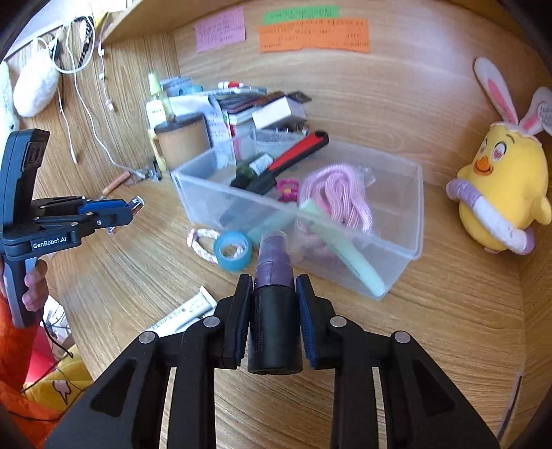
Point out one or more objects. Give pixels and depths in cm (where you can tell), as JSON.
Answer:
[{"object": "green tube", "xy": [345, 249], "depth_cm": 15.4}, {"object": "clear plastic bin", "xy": [400, 249]}]

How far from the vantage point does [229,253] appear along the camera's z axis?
0.231m

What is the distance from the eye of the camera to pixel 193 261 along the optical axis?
228 mm

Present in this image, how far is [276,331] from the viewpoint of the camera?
0.278 ft

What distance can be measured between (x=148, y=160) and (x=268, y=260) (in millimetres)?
505

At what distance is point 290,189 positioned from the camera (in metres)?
0.289

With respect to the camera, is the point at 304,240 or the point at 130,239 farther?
the point at 130,239

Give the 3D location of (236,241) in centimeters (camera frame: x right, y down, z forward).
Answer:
(-3.7, 1.3, 22.1)

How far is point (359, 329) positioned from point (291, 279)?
0.047 m

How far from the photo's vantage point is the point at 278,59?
0.309 meters

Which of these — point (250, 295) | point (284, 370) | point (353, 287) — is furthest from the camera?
point (353, 287)

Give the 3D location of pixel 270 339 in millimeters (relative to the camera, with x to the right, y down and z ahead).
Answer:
(0, 47, 82)

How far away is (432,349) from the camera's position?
0.407ft

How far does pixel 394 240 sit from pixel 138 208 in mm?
289

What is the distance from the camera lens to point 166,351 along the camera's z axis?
6.4cm

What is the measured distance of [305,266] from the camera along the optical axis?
0.660ft

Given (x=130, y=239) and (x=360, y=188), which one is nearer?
(x=360, y=188)

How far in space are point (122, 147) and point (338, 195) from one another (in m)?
0.482
